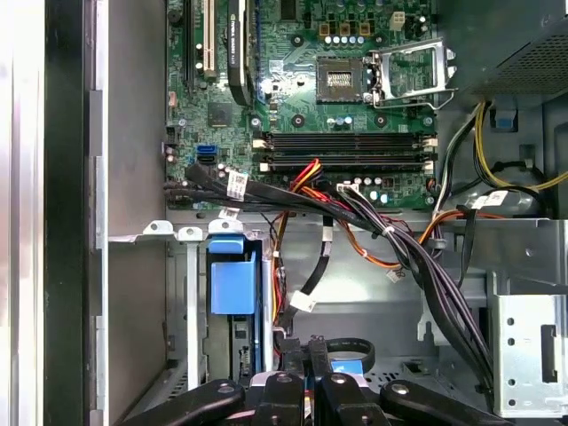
How far back from the lens is the spot at pixel column 469, row 266? Give it in mm. Just the number.
259
Which of these two is further from the camera: the spot at pixel column 516, row 306, the spot at pixel column 397, row 180?
spot at pixel column 397, row 180
Estimate how far from the lens the spot at pixel column 428, row 13 is. Give it in mm. Just the number.
317
How much further from the camera does the spot at pixel column 390, row 209 appear to be than the spot at pixel column 507, row 327? Give it in mm. Just the number.
151
What is the direct line distance between the spot at pixel column 469, row 266 and the spot at pixel column 390, row 209? Give it in mm. Just the number.
87
